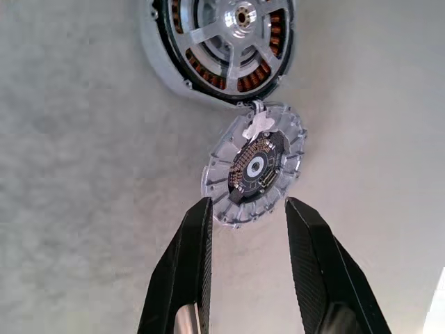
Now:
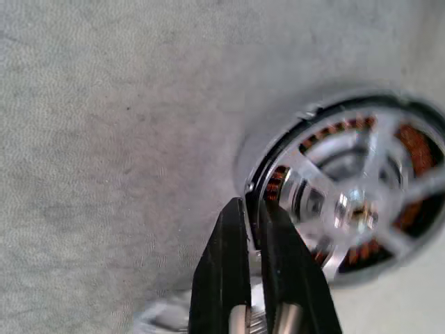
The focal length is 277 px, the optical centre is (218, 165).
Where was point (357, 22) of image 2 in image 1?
out of view
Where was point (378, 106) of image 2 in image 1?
out of view
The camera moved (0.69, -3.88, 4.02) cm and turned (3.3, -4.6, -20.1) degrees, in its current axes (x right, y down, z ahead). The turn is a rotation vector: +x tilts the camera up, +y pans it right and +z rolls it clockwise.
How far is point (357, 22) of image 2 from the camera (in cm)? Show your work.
Match in image 1: out of view, so can't triangulate
Depth by eye ≈ 13.7 cm
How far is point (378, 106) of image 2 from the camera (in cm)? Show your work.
Match in image 1: out of view, so can't triangulate
Depth by eye ≈ 9.3 cm
